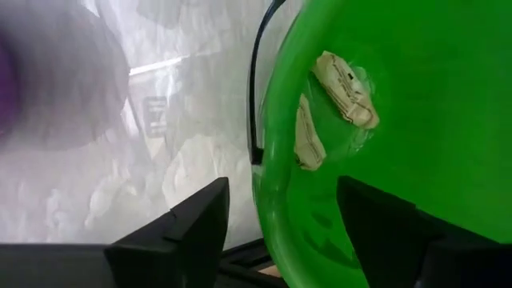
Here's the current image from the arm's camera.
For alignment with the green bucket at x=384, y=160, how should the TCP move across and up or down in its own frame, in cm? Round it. right 9 centimeters; down 2 centimeters
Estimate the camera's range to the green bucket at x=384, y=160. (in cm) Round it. around 20 centimeters
